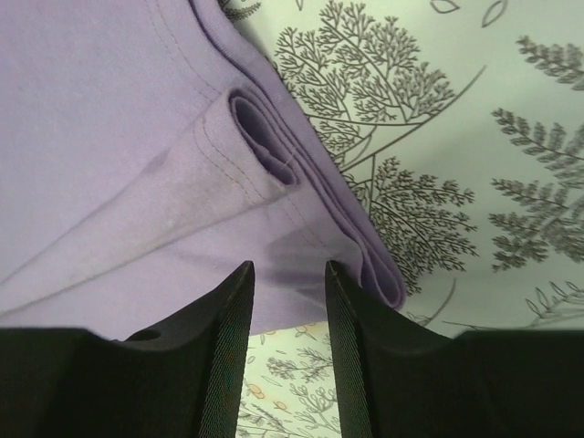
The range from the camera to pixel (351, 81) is 11.2 cm.
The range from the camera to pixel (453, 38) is 9.5 cm.
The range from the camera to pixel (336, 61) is 11.1 cm.
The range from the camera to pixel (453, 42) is 9.5 cm.
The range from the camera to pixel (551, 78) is 9.0 cm.
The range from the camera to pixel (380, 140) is 11.7 cm.
